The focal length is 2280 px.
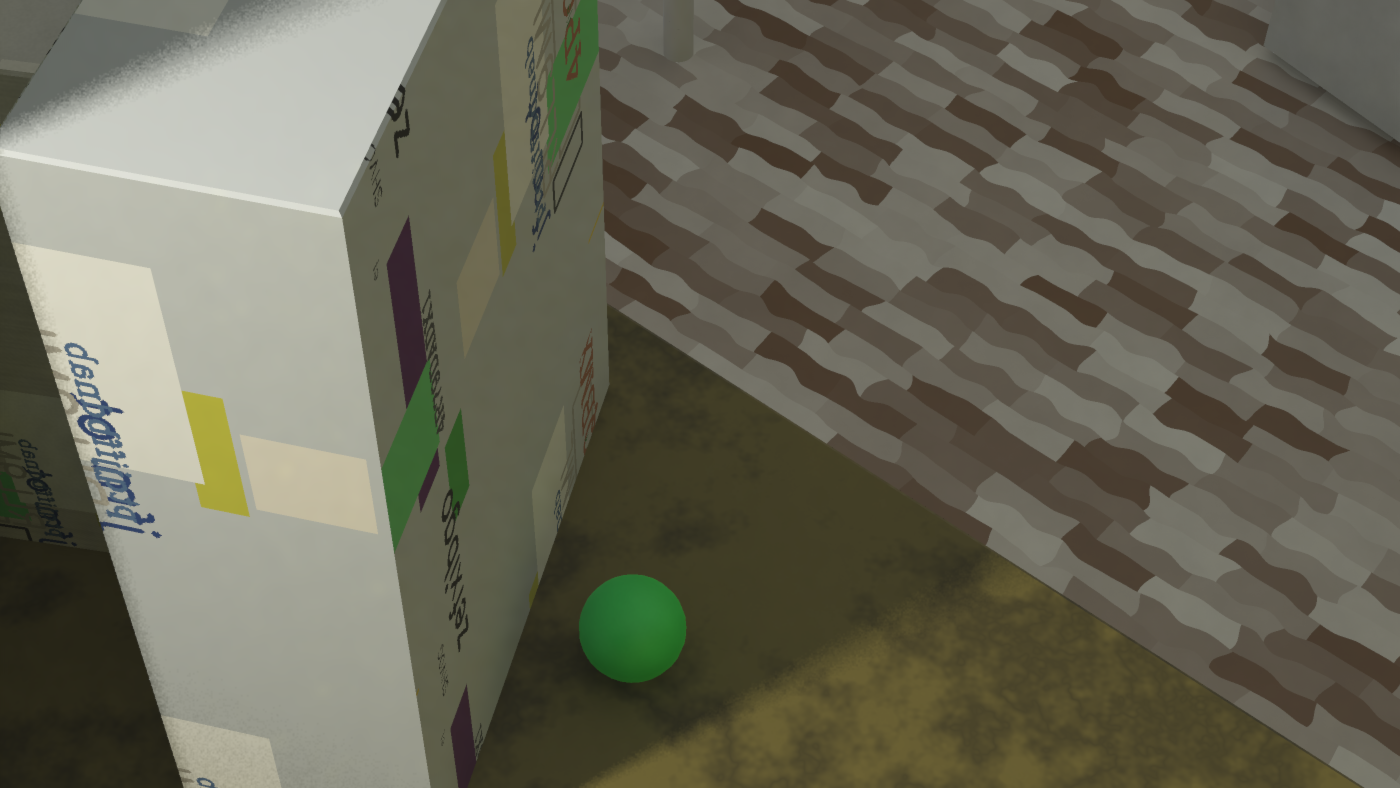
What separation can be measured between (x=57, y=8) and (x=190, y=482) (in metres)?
0.11

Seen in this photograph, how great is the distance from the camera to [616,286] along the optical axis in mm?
1919

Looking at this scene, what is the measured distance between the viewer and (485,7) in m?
0.45

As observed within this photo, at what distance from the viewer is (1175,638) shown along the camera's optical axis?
66.69 inches

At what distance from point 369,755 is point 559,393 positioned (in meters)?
0.11

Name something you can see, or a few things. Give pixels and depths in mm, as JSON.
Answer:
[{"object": "ball", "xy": [632, 628], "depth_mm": 569}]

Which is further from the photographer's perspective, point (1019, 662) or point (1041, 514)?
point (1041, 514)

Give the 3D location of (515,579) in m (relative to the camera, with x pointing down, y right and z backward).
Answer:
(0.047, -0.047, -0.576)

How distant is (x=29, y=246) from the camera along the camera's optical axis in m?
0.41

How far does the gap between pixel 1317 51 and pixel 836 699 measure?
5.281 feet

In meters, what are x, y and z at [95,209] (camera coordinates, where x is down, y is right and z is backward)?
(-0.032, -0.106, -0.399)

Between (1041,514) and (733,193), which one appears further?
(733,193)

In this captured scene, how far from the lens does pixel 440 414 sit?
473mm

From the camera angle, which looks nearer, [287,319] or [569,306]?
[287,319]

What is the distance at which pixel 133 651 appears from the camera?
1.944 feet

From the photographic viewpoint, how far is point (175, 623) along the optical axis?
0.50m

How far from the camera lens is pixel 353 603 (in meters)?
0.48

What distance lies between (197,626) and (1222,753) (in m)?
0.26
